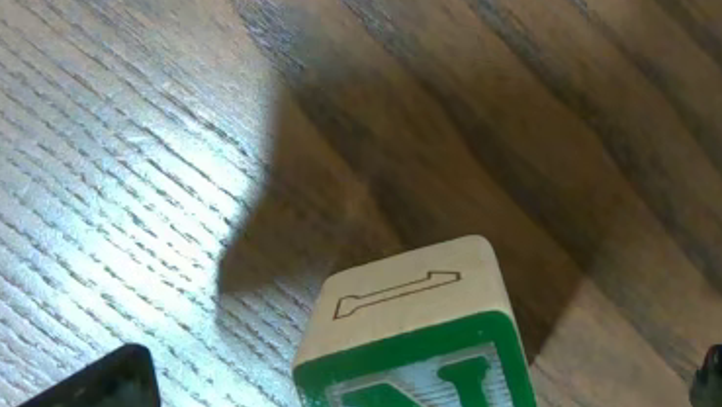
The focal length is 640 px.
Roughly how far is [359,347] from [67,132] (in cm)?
6.4

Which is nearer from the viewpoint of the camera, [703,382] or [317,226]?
[703,382]

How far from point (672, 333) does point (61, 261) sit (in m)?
0.107

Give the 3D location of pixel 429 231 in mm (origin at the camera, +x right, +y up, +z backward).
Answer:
(12, -5, -108)

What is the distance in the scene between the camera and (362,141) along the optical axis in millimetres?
105

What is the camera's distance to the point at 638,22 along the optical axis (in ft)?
0.313

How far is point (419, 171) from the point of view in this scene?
0.346 feet

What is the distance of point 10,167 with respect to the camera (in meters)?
0.113

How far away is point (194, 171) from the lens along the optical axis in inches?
4.31

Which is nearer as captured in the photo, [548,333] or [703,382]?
[703,382]

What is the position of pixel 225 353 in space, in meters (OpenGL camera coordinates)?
(-0.024, -0.026, -0.118)

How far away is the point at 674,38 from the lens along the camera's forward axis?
0.313 feet

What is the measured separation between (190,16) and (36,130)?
0.033 m

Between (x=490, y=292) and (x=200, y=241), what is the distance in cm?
5.3

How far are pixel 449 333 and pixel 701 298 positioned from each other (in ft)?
0.177

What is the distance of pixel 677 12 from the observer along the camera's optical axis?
94mm

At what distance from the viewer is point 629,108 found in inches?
3.90

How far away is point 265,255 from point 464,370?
4.4cm

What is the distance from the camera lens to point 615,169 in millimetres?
102

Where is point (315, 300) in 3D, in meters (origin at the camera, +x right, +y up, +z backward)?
(-0.007, -0.015, -0.103)
